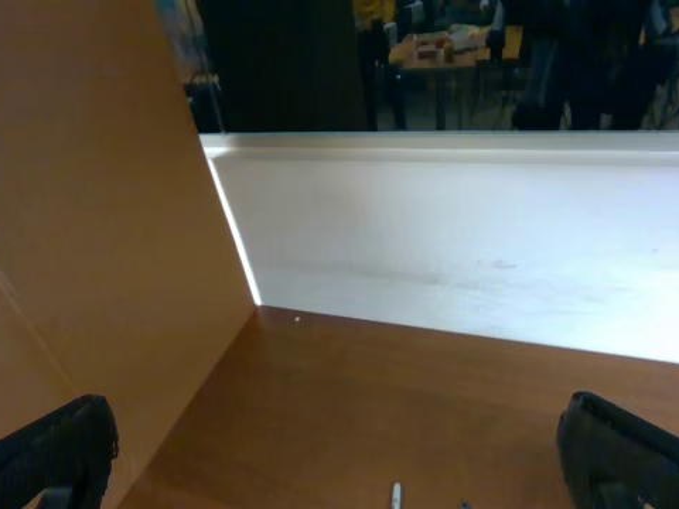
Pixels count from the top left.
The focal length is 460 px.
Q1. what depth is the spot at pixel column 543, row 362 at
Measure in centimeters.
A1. 81.1 cm

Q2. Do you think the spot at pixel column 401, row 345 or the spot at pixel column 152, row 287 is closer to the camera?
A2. the spot at pixel column 152, row 287

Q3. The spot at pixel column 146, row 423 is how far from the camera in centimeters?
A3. 75.1 cm

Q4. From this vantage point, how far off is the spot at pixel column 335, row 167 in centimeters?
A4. 78.3 cm

